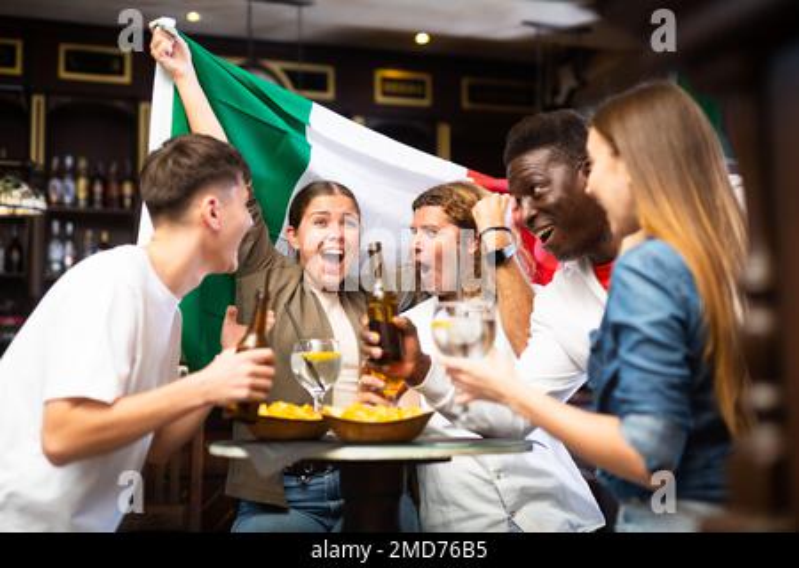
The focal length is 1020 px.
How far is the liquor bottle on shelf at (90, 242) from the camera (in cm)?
459.0
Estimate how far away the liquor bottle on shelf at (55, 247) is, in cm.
456.6
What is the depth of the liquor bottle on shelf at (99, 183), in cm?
464.5
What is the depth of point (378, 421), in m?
1.418
